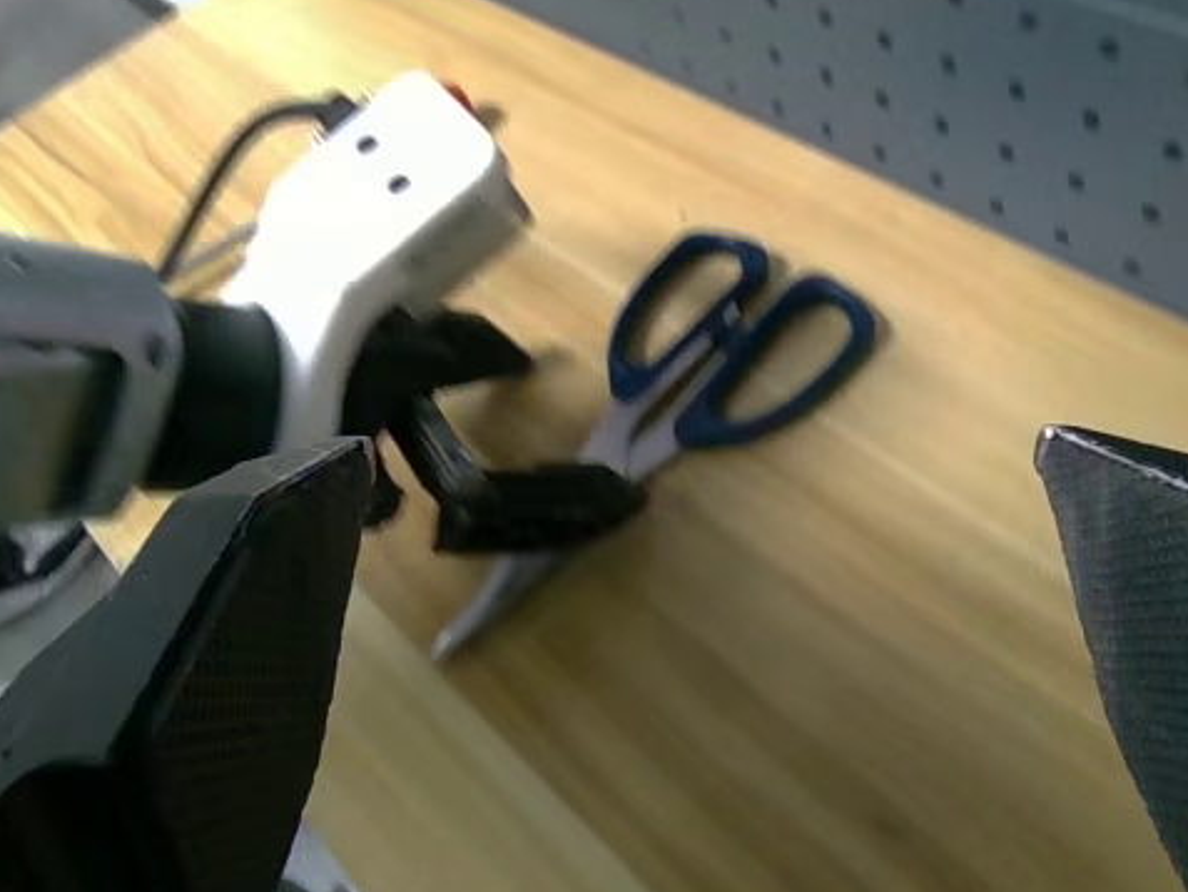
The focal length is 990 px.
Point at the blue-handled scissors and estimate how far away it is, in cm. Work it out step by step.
Position in the image: (666, 412)
Opposite edges: (614, 334), (819, 402)
Size in pixels = sqrt((819 - 614)^2 + (402 - 334)^2) = 216 px
True size ≈ 7.7 cm
Distance = focal length * true size / size in pixels = 990 * 7.7 / 216 = 35.3 cm
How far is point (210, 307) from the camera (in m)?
0.245
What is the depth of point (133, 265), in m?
0.229
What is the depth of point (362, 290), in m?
0.245
